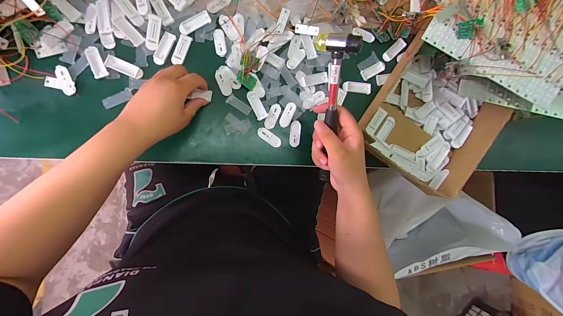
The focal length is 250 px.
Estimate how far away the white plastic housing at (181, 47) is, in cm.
44.8
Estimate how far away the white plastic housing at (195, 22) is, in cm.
45.1
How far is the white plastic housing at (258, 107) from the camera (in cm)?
46.8
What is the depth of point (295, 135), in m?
0.481
